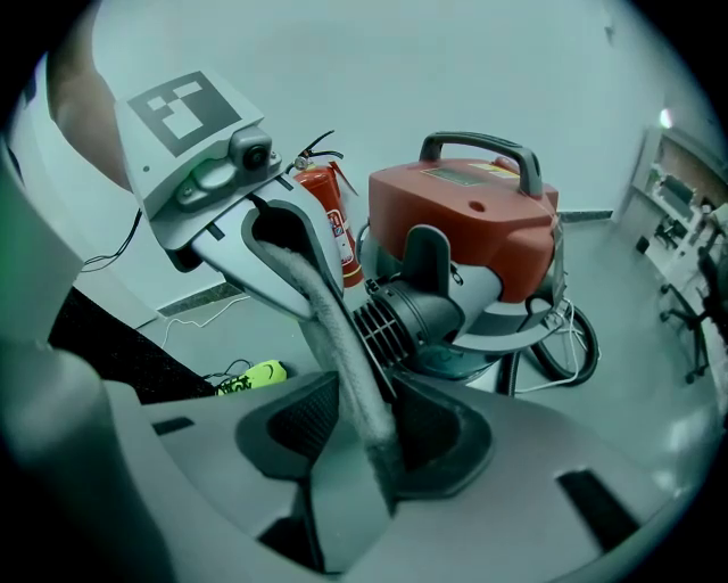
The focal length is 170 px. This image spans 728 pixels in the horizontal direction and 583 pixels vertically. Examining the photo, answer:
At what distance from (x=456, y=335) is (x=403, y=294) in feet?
0.25

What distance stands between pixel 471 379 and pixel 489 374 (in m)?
0.10

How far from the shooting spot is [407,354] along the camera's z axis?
11.5cm

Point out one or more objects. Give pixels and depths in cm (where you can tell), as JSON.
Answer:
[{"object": "black handle", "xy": [482, 141]}, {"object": "tube", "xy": [340, 341], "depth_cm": 9.9}]

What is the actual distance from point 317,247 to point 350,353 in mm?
81

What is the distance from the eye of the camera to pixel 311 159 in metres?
0.36

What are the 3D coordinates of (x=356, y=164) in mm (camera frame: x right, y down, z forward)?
(-22, -383, 455)

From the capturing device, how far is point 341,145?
1.337 ft

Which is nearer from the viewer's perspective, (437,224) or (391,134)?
(437,224)

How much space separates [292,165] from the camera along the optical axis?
372 mm

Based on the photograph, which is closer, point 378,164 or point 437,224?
point 437,224

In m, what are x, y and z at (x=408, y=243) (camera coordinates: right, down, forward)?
(0.027, -0.028, 0.098)

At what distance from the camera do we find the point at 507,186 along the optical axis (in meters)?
0.11

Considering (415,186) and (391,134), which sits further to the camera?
(391,134)

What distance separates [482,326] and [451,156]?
1.946 ft

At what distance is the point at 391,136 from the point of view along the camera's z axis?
15.68 inches

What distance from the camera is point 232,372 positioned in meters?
0.50

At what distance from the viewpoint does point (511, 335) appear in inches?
5.38
